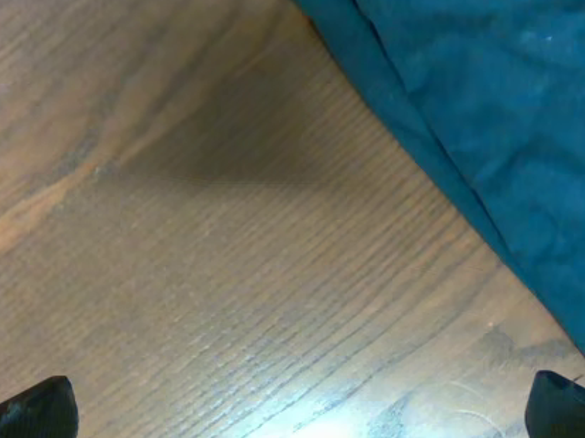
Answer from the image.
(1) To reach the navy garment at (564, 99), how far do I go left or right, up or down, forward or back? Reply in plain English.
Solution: To bring the fingertips to the navy garment at (564, 99), the gripper must move 13.3 cm right, 4.3 cm up and 16.8 cm forward.
